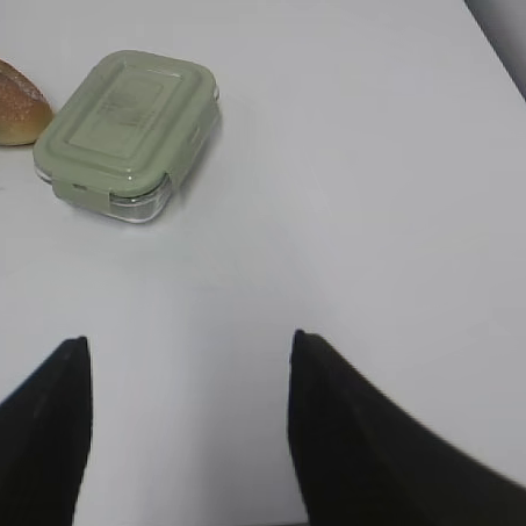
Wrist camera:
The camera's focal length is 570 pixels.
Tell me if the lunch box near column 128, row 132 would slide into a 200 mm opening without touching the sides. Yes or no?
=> yes
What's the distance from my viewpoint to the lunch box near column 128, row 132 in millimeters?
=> 408
